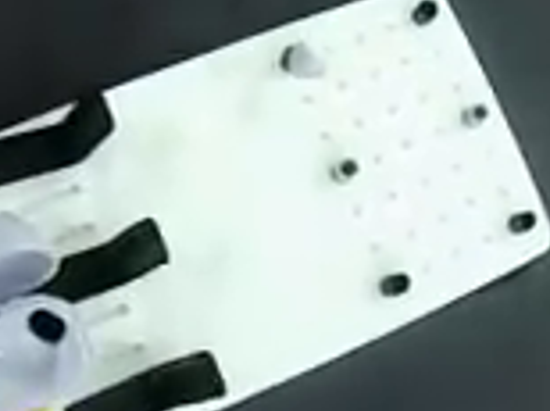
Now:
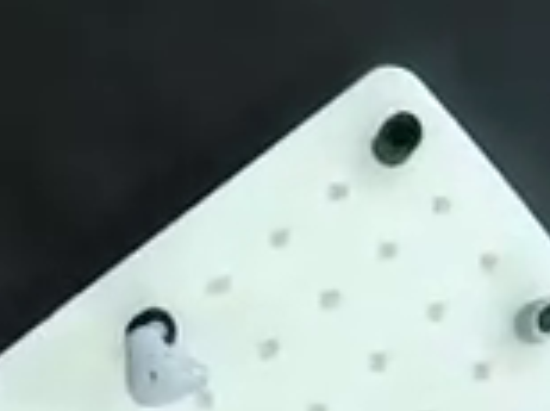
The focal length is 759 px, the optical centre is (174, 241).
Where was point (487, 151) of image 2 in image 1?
[467, 37]
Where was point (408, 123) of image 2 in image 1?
[432, 7]
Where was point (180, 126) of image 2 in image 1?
out of view
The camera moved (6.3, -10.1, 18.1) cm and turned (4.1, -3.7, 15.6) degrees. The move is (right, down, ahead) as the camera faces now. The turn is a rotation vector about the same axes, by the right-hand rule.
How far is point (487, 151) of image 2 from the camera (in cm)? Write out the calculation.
Match in image 1: (467, 37)
Lens distortion: too large to triangulate
Estimated depth ≈ 20.1 cm
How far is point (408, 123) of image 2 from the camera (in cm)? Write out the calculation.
Match in image 1: (432, 7)
Lens distortion: too large to triangulate
Estimated depth ≈ 18.4 cm
